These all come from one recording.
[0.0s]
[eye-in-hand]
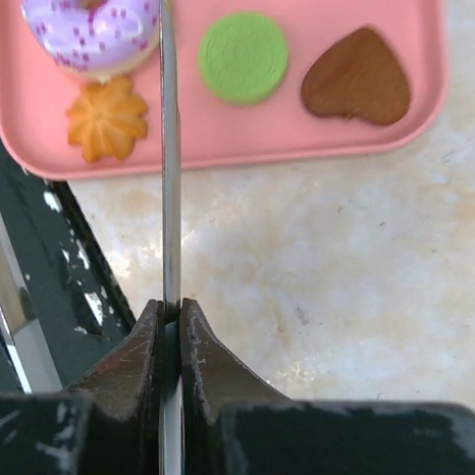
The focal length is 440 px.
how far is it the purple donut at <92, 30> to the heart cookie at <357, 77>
125 mm
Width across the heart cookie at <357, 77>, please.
46 mm
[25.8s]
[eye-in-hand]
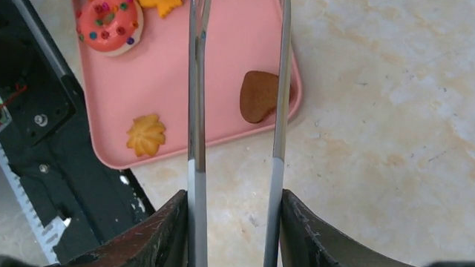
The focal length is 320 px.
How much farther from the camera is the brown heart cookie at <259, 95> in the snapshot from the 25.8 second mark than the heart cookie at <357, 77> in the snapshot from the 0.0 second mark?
84 mm
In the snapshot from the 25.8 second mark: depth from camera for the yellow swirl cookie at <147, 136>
318 mm
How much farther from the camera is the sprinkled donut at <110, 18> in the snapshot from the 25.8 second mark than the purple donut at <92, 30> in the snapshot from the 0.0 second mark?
123 mm
